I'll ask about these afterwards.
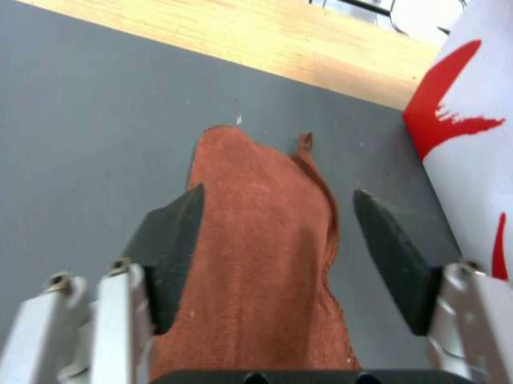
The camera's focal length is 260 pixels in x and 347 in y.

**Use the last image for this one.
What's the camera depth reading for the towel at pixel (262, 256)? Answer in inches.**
6.7 inches

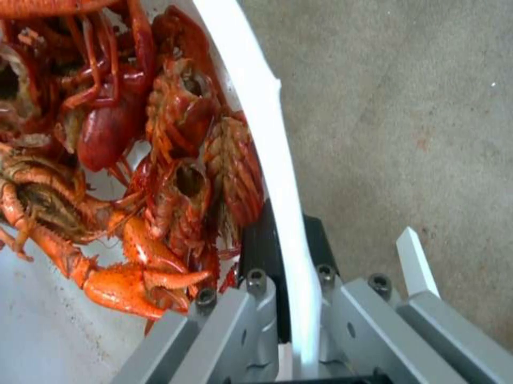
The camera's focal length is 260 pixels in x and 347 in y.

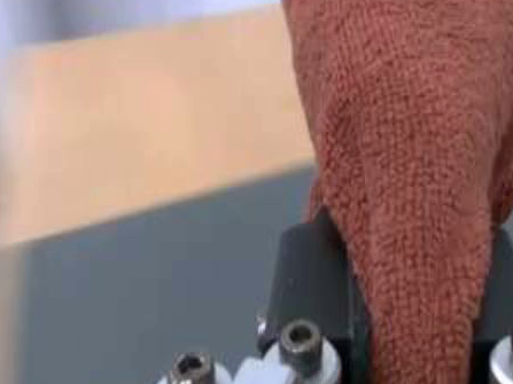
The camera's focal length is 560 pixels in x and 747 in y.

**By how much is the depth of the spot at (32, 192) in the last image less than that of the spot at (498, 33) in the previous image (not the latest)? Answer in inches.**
4.9 inches

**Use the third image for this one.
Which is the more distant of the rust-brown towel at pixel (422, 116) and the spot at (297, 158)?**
the spot at (297, 158)

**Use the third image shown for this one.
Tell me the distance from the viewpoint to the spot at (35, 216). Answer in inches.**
16.4 inches

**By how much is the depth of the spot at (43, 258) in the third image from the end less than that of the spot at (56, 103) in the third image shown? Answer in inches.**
14.9 inches

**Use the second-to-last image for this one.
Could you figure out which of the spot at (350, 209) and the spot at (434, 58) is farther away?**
the spot at (350, 209)

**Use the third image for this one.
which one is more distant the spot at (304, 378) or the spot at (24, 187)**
the spot at (24, 187)

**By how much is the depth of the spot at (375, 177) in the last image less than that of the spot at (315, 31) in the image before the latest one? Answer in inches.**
22.0 inches

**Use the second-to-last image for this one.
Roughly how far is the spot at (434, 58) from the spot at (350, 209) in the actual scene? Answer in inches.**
13.0 inches

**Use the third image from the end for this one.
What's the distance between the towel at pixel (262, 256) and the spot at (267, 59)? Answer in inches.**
9.7 inches

